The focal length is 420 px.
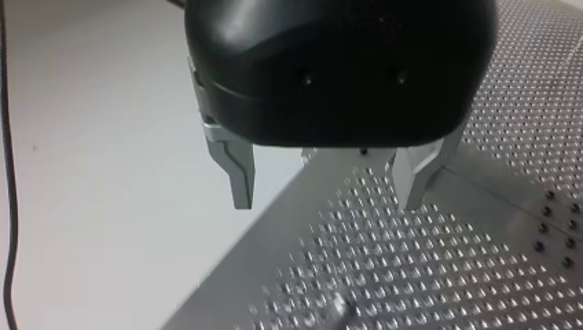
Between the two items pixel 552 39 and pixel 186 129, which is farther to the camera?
pixel 552 39

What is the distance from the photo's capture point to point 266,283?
1.194ft

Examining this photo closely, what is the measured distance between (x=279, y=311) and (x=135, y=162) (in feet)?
0.727

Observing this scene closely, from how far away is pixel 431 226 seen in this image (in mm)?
440

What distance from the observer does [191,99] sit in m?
0.527

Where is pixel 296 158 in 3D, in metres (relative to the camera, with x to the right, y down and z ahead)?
(0.000, -0.022, 0.488)

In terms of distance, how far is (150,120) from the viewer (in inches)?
19.29

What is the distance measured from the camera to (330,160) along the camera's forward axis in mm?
479

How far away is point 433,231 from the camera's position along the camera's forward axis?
44.0 centimetres

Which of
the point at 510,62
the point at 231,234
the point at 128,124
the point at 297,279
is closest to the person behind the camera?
the point at 297,279

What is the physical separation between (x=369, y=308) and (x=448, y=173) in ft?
0.701

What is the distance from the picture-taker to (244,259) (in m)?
0.376

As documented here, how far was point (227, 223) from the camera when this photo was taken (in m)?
0.406

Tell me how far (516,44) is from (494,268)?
1.694ft

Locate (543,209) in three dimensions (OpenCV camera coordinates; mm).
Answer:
(288, 37, 487)

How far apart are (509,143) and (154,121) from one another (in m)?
0.456

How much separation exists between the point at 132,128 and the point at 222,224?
0.552 ft

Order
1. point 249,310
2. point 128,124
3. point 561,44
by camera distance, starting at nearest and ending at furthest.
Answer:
1. point 249,310
2. point 128,124
3. point 561,44

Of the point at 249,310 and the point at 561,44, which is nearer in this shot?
the point at 249,310

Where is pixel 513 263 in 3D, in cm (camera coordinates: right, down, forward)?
(22.1, 8.7, 42.8)

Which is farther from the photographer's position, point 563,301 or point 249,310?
point 563,301

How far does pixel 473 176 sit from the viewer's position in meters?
0.504

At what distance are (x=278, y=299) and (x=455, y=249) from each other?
0.633ft
